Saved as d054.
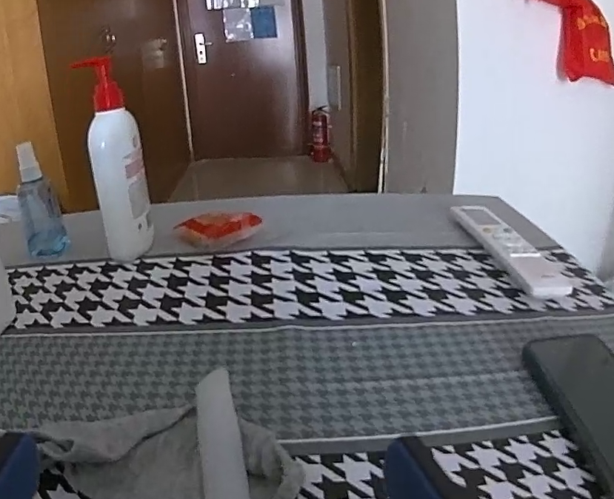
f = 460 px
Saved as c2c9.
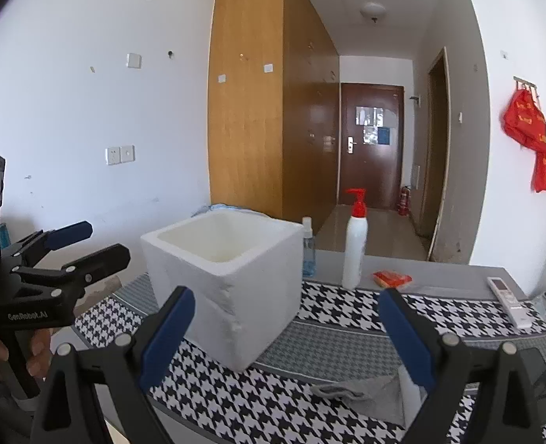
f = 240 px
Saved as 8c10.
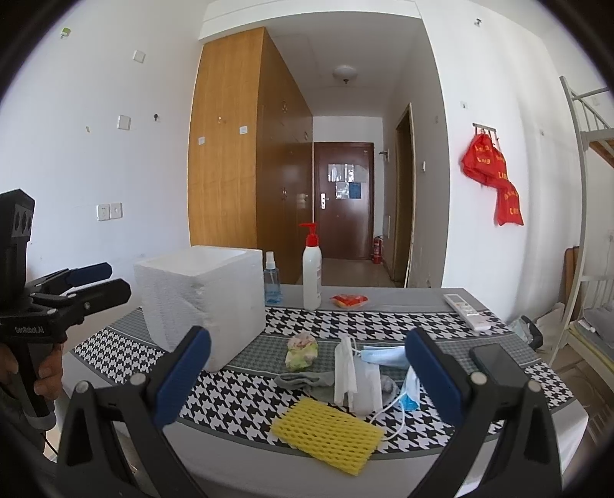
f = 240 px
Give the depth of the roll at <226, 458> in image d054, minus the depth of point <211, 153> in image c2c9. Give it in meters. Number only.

-1.493

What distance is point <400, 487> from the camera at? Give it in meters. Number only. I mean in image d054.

0.097

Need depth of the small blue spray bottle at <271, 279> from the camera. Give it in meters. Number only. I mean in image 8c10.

0.568

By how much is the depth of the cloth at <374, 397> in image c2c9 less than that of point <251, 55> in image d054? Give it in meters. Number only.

3.327

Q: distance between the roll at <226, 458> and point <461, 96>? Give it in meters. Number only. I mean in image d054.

1.312

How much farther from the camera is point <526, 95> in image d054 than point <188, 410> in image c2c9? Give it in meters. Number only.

1.054

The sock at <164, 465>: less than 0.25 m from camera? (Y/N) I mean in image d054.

Y

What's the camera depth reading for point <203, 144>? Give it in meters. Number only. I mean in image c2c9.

1.617

